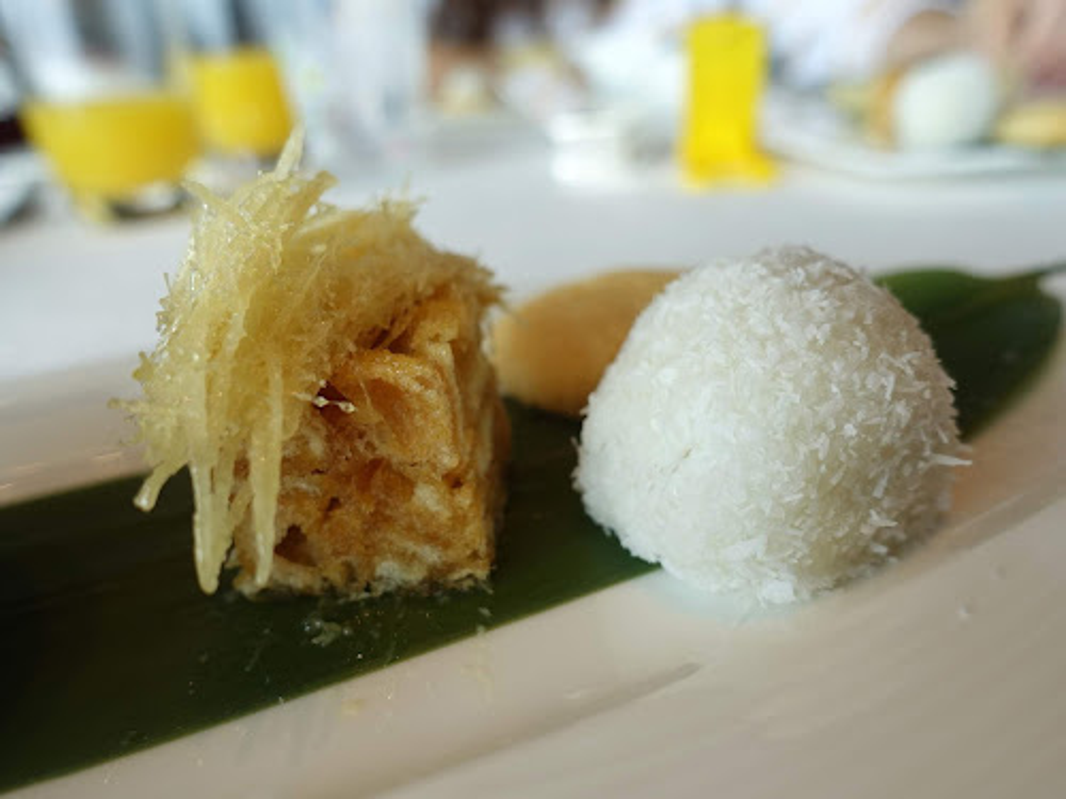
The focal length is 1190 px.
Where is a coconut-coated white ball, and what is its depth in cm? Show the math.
Pixel: (772, 427)
Edges: (576, 474), (951, 384)
Span in the image = √((951 − 576)² + (474 − 384)²) = 386 px
Real span ≈ 4.3 cm
Depth = focal length × real span / span in the image = 1190 × 4.3 / 386 = 13.3 cm
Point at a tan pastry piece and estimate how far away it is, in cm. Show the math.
Pixel: (570, 337)
Edges: (504, 390), (664, 269)
Span in the image = √((664 − 504)² + (390 − 269)²) = 201 px
Real span ≈ 2.9 cm
Depth = focal length × real span / span in the image = 1190 × 2.9 / 201 = 17.2 cm
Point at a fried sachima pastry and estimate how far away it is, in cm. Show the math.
Pixel: (327, 395)
Edges: (254, 182), (391, 586)
Span in the image = √((391 − 254)² + (586 − 182)²) = 427 px
Real span ≈ 4.8 cm
Depth = focal length × real span / span in the image = 1190 × 4.8 / 427 = 13.4 cm
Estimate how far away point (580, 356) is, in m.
0.17
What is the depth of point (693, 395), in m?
0.13
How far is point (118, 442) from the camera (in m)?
0.15
